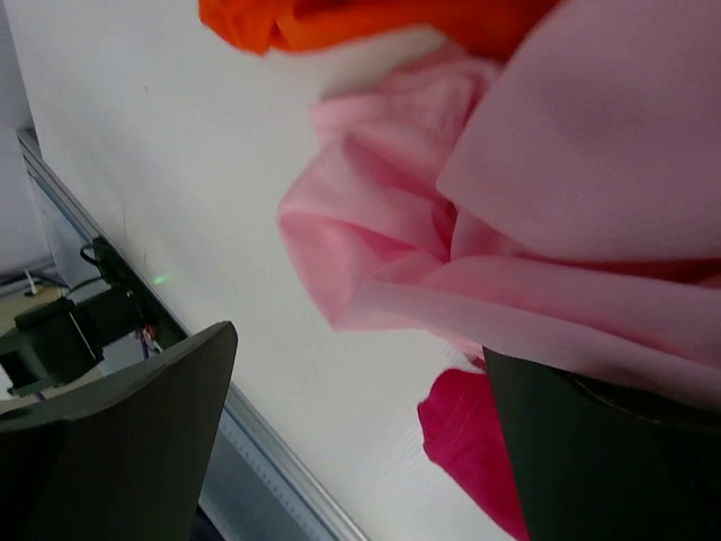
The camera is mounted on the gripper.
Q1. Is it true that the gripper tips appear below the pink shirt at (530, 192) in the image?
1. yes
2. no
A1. 1

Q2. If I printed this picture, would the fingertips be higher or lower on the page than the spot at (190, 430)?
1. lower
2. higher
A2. 2

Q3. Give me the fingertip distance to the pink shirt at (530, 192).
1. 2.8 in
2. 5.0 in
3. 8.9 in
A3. 1

